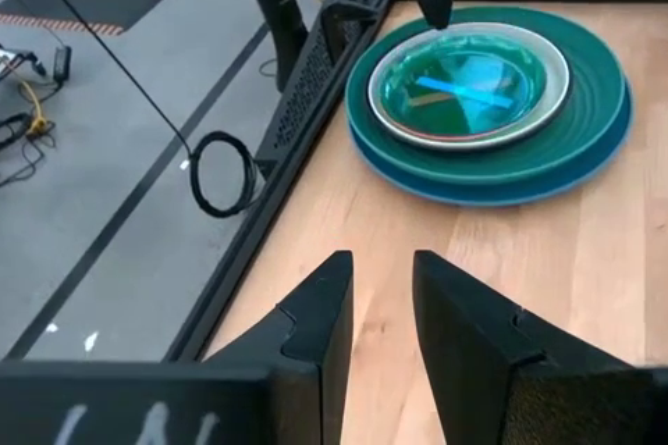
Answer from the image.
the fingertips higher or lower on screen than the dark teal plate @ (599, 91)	Lower.
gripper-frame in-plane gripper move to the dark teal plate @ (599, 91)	Right by 8 inches and up by 0 inches.
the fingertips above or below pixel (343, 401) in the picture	Above.
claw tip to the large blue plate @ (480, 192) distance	11 inches.
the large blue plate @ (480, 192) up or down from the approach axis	Down.
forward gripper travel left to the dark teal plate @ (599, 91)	12 inches.
